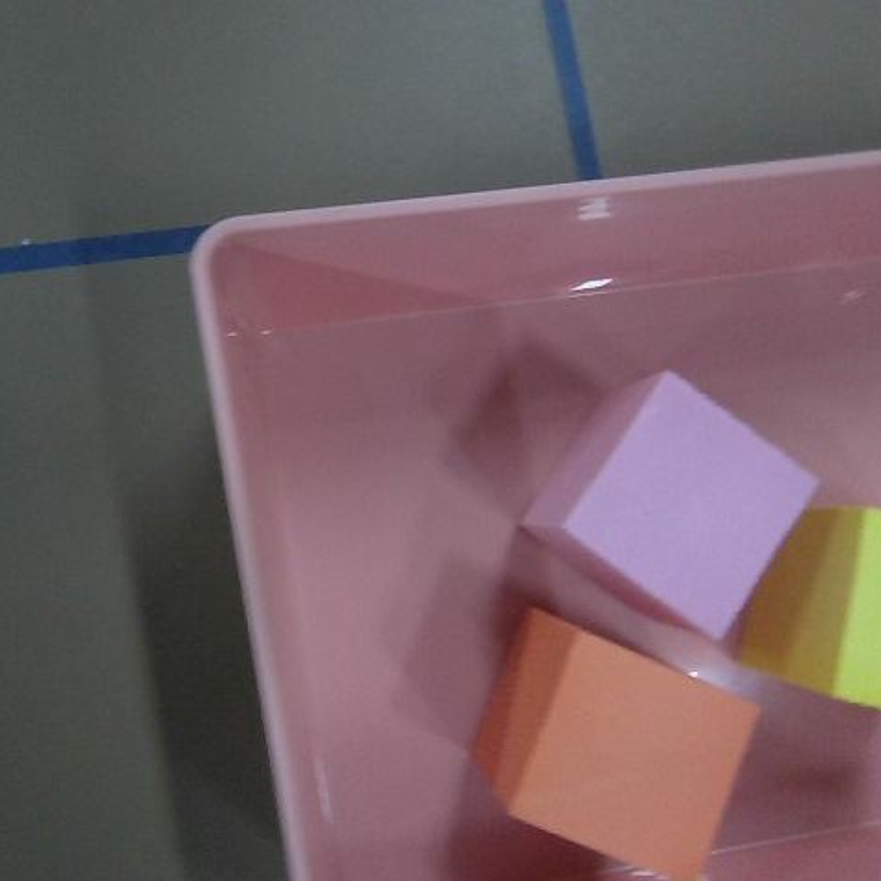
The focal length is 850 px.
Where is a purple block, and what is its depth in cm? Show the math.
Pixel: (667, 503)
Edge pixels: (577, 438), (766, 565)
Size in pixels = sqrt((766 - 577)**2 + (565 - 438)**2) = 228 px
True size ~ 7.9 cm
Depth = focal length * true size / size in pixels = 850 * 7.9 / 228 = 29.5 cm
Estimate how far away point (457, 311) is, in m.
0.340
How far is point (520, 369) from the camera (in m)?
0.340
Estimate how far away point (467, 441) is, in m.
0.337
